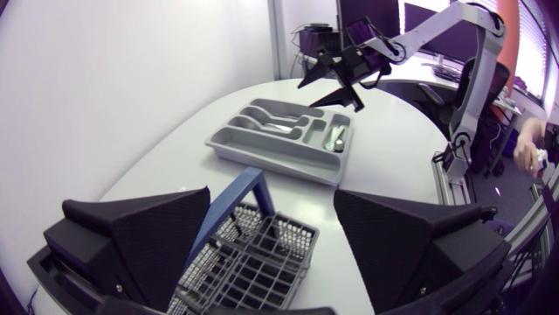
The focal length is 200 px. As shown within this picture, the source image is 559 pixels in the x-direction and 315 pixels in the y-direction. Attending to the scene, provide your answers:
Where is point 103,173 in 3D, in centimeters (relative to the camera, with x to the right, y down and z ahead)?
(-53.2, 9.8, 45.4)

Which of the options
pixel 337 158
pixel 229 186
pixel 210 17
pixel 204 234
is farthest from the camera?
pixel 210 17

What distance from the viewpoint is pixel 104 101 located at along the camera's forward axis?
427mm

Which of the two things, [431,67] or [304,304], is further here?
[431,67]

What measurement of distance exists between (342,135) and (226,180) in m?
0.35

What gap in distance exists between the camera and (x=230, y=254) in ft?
0.69

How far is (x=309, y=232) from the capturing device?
0.743 ft

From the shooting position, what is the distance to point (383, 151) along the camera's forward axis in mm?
488

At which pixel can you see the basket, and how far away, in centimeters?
(253, 268), 19.4 centimeters

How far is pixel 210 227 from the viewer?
0.447 ft

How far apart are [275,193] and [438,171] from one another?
0.42 metres

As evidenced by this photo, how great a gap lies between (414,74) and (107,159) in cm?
165.5

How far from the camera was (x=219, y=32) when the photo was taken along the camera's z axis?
827 millimetres

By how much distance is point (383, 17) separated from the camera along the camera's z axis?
1.07 metres

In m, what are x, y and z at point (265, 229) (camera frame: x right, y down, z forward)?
(-0.007, 0.110, 0.234)

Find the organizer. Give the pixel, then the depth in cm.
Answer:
(261,157), 44.7 cm

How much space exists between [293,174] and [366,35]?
1.129 feet

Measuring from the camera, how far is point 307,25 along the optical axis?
4.297ft

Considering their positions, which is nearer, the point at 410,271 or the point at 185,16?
the point at 410,271
